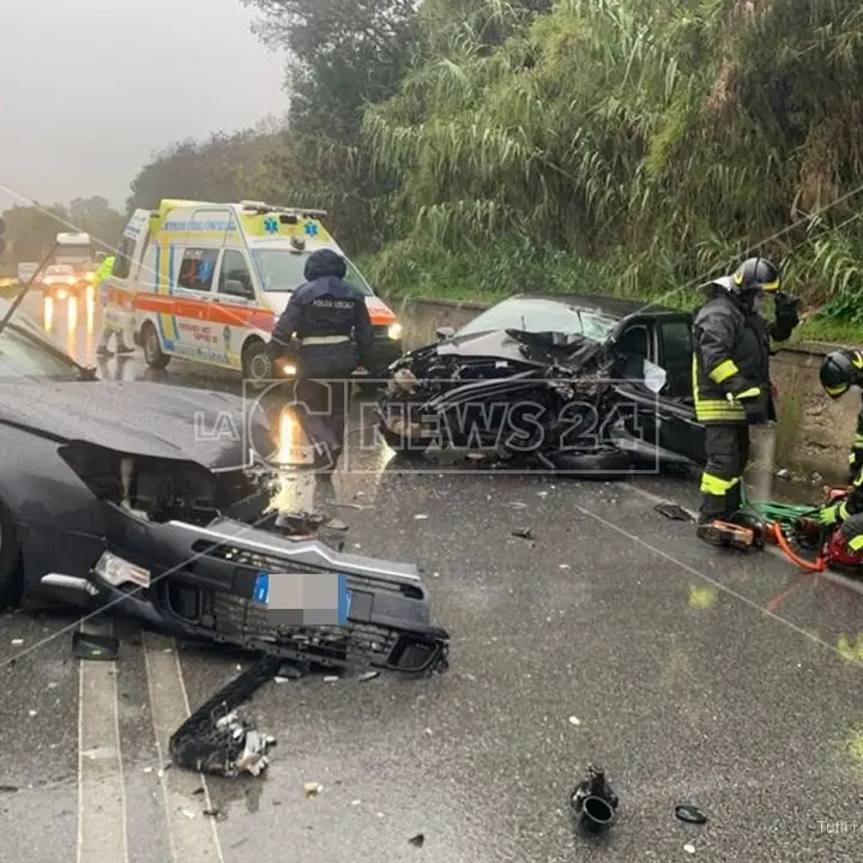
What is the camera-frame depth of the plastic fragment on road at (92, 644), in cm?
382.2
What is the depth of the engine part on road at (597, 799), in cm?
291.0
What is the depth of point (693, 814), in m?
2.957
